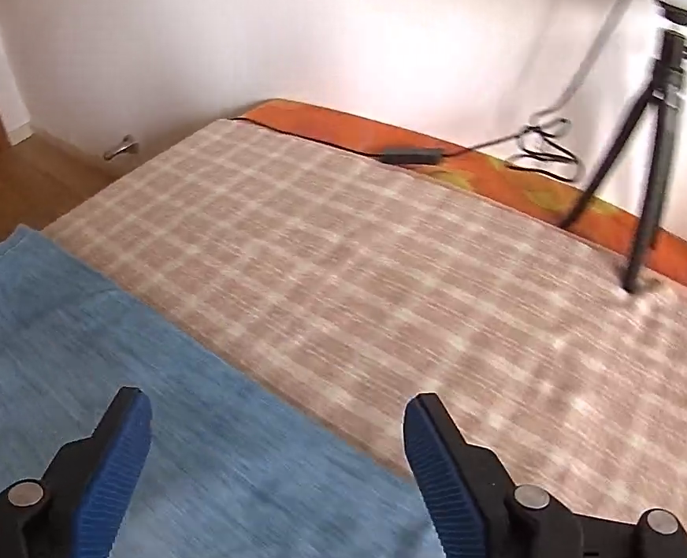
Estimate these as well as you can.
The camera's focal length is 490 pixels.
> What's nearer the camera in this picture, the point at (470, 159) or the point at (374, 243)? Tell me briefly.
The point at (374, 243), by the look of it.
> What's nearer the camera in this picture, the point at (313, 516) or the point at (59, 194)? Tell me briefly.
The point at (313, 516), by the look of it.
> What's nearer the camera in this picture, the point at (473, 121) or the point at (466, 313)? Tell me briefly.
The point at (466, 313), by the look of it.
